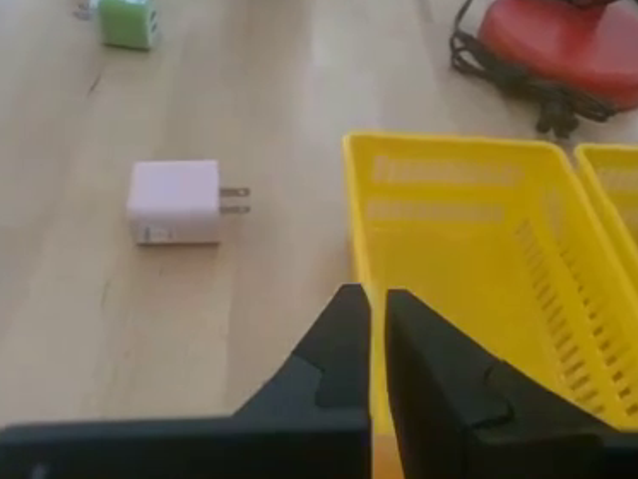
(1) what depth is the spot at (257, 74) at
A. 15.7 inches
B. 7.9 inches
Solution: A
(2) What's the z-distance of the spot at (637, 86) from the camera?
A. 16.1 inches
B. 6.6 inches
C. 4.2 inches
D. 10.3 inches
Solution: A
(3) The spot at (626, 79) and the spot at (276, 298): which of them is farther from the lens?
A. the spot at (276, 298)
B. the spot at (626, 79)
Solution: B
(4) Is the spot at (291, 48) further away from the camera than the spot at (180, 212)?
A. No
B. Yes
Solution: B
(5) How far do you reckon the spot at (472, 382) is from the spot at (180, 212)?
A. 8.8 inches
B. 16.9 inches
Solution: A
